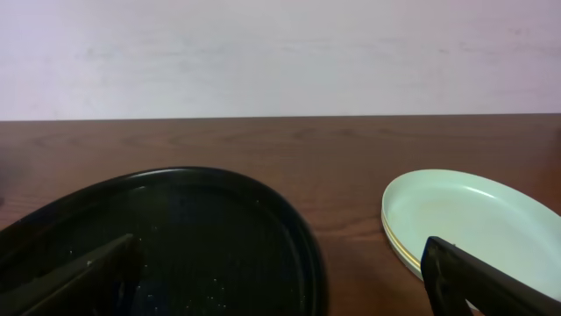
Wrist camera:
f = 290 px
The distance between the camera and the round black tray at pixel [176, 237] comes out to 34 cm.
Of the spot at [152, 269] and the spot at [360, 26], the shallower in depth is the spot at [152, 269].
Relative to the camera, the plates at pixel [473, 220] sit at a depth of 33 cm.
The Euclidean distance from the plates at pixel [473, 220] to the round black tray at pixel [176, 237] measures 35 cm.
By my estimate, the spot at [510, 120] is 57 cm from the camera.
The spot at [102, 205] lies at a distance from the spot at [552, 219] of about 54 cm.
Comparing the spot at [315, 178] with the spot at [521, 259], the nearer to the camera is the spot at [521, 259].
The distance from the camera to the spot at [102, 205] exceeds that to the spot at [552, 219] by 7 cm.
